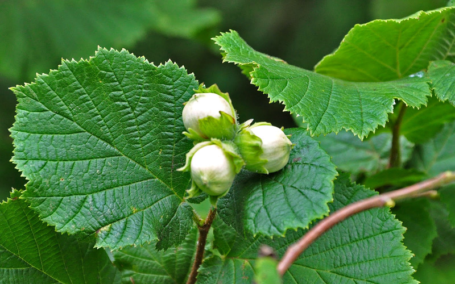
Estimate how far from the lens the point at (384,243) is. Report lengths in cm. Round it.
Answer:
23 cm
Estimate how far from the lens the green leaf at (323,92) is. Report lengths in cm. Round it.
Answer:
24 cm
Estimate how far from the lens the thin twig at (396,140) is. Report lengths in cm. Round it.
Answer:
29 cm
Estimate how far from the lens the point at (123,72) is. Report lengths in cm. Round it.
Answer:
22 cm
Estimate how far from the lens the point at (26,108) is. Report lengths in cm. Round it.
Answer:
22 cm
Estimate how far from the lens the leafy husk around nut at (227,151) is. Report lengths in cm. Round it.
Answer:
20 cm
